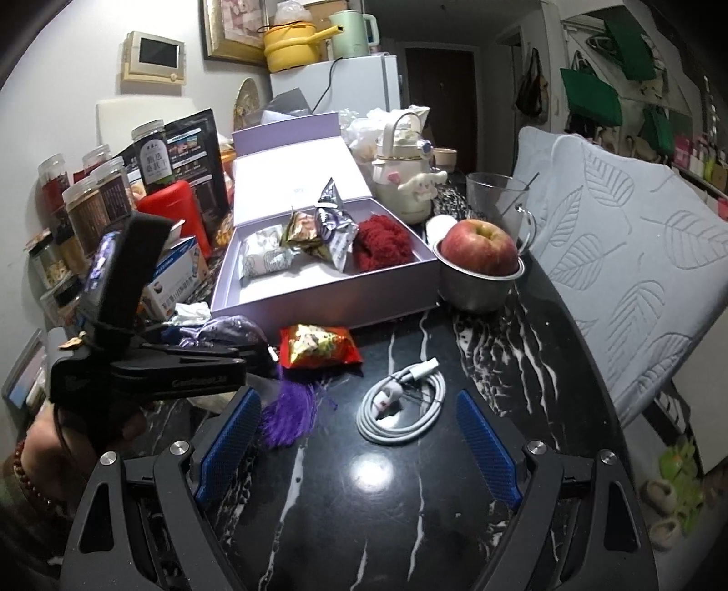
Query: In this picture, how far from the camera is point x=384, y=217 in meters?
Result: 0.341 m
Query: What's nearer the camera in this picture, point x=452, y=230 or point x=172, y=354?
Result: point x=172, y=354
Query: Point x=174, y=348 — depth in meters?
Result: 0.148 m
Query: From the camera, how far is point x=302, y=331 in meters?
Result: 0.227 m
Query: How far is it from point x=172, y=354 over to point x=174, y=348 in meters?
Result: 0.011 m
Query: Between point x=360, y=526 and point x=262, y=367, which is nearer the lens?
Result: point x=360, y=526
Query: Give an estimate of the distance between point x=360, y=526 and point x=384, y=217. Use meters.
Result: 0.327 m
